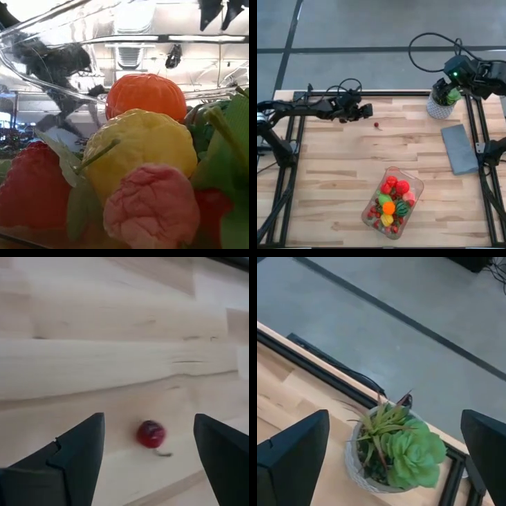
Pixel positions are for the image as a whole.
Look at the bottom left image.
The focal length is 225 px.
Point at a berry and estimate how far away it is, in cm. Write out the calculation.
Position in the image: (150, 434)
Endpoints: (150, 448), (164, 427)
Apparent span = sqrt((164 - 150)**2 + (448 - 427)**2) = 25 px
Actual span ~ 2.1 cm
Depth = focal length * actual span / apparent span = 225 * 2.1 / 25 = 18.9 cm
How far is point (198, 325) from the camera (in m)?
0.237
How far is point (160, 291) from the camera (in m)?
0.209
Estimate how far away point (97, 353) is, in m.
0.172
